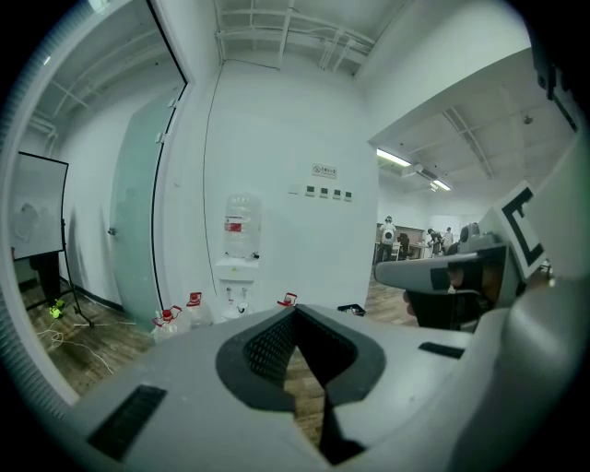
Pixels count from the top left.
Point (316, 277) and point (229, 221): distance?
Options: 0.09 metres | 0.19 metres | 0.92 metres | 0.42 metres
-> 0.92 metres
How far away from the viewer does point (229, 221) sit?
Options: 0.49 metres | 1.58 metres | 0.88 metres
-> 0.88 metres
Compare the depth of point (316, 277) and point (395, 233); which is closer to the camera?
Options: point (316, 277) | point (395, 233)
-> point (316, 277)
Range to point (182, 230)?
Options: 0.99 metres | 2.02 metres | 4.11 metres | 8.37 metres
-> 0.99 metres
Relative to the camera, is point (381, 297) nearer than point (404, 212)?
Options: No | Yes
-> Yes
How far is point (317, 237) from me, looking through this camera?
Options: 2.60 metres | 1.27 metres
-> 1.27 metres
